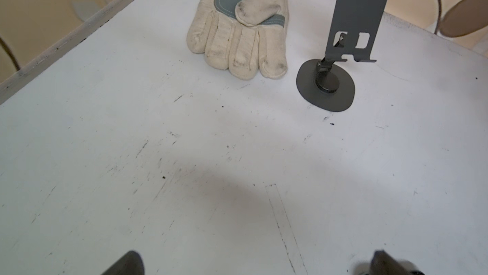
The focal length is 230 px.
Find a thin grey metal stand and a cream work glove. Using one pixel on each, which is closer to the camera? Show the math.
Thin grey metal stand: at (362, 0), depth ≈ 23.8 cm
Cream work glove: at (242, 32), depth ≈ 31.4 cm
Comparison: 23.8 < 31.4
Closer: thin grey metal stand
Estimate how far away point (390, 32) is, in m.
0.395
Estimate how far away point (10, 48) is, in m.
0.278
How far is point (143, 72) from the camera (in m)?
0.279
